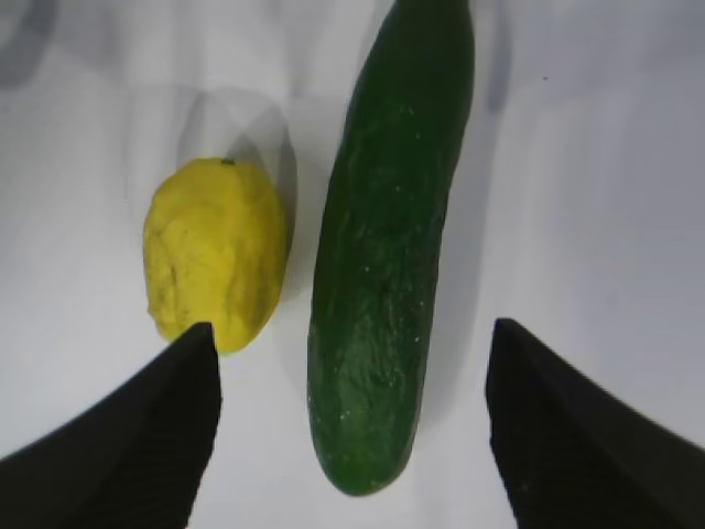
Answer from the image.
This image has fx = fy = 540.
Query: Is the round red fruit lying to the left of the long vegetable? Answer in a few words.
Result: It's yellow, not red.
Query: Depth of the cucumber at (386, 277) from the viewer? Use millimeters. No need to be exact.
Result: 161 mm
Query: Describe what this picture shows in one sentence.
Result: A long dark green cucumber and a yellow lemon-like fruit lie on a pale surface, with two dark gripper fingers reaching in from the bottom corners.
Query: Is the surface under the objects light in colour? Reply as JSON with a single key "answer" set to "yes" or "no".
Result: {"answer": "yes"}
